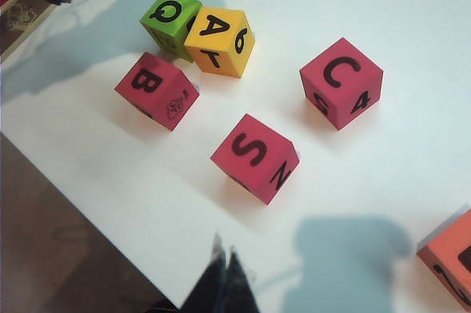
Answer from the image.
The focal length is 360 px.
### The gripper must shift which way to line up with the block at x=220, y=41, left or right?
Left.

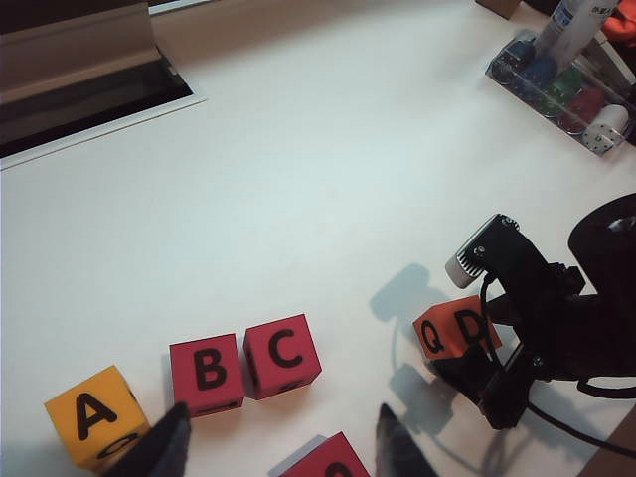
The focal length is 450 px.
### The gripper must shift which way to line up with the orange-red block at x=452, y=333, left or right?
Right.

